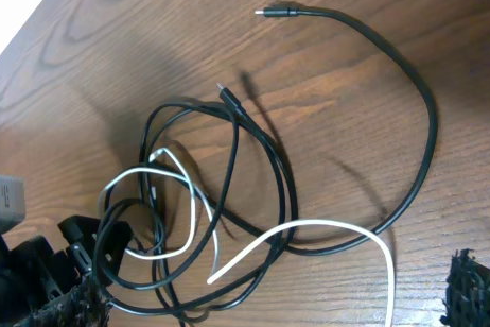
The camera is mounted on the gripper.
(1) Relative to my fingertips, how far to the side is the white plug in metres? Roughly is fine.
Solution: 0.22 m left.
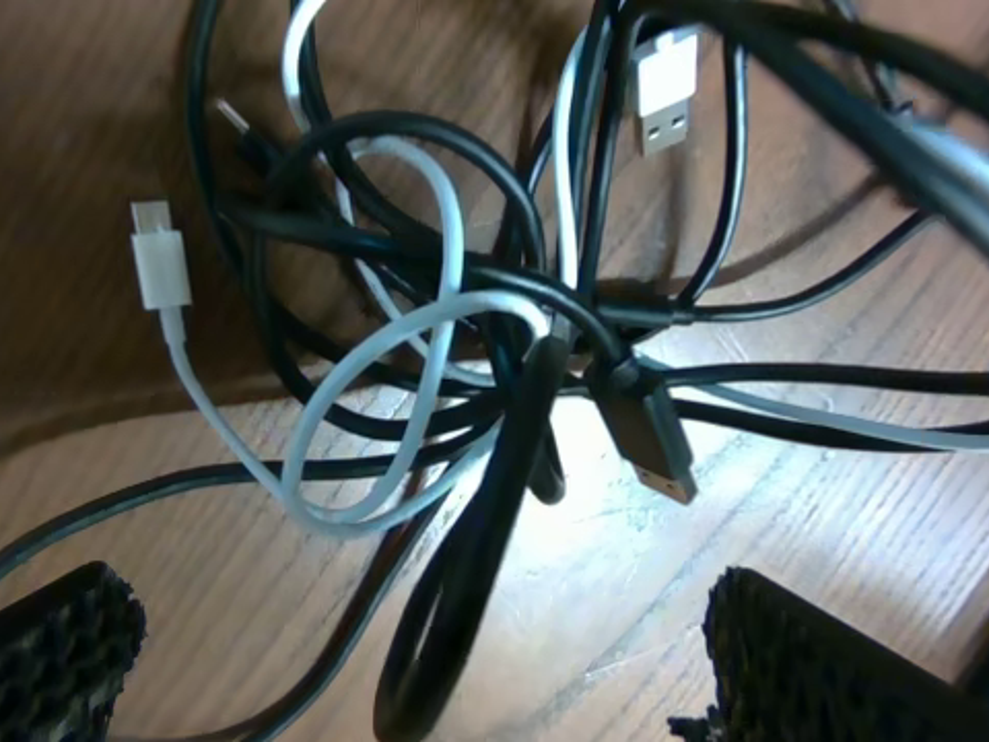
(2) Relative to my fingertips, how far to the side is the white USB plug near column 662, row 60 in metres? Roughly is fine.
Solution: 0.05 m right.
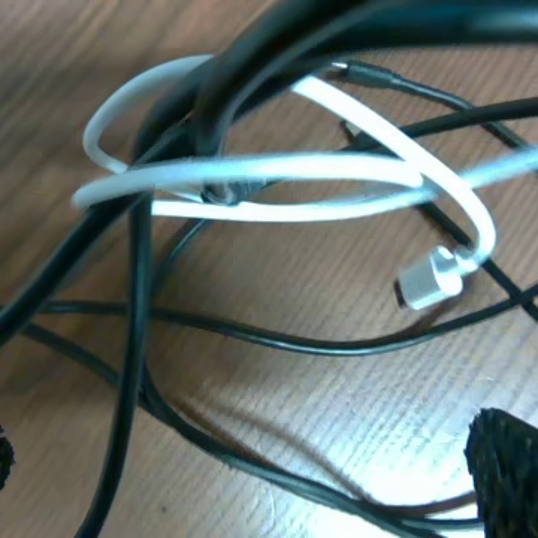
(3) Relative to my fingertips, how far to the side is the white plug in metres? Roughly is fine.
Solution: 0.08 m right.
